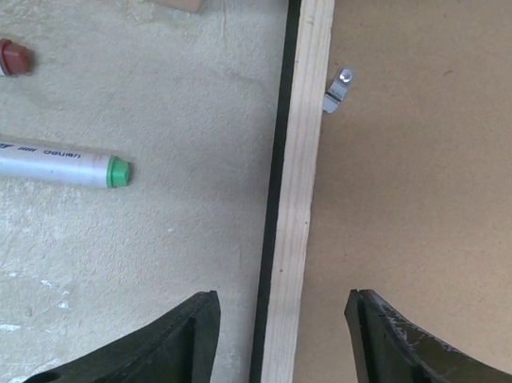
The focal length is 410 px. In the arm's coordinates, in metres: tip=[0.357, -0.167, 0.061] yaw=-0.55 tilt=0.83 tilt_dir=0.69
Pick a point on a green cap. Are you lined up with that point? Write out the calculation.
Green cap: at (119, 174)
Where the gripper would land if it went straight down: (265, 283)
Offset right in the picture ≈ -0.058 m
Offset up in the picture ≈ 0.045 m
Picture right, in the arm's axes = (cos(yaw), sin(yaw)) = (cos(-0.55), sin(-0.55)) = (0.853, -0.523)
Picture up, in the arm's axes = (-sin(yaw), cos(yaw)) = (0.523, 0.853)
Move = offset right * picture right + offset up * picture up = -0.058 * (0.853, -0.523) + 0.045 * (0.523, 0.853) = (-0.026, 0.069) m
Target = tip + move = (0.357, -0.167) + (-0.026, 0.069) = (0.331, -0.098) m
Length of the move = sqrt((-0.026)^2 + 0.069^2) = 0.074 m
Lined up (within 0.02 m)? 0.074 >= 0.02, so no
